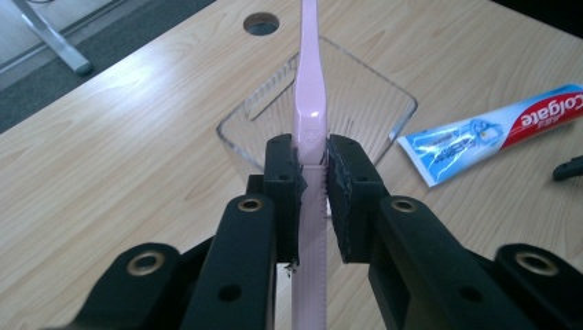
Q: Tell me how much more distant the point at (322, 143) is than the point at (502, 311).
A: Roughly 2.0 inches
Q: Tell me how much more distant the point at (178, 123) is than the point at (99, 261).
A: Roughly 2.7 inches
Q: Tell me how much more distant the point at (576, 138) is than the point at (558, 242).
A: Roughly 2.0 inches
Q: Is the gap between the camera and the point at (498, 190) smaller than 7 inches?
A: Nope
